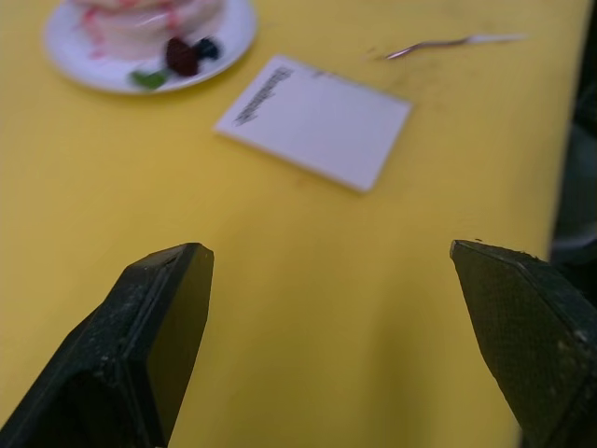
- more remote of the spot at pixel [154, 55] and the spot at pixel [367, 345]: the spot at pixel [154, 55]
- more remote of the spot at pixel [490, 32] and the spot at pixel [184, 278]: the spot at pixel [490, 32]
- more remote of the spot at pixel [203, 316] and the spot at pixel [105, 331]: the spot at pixel [203, 316]
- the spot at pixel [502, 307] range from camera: 0.077 m
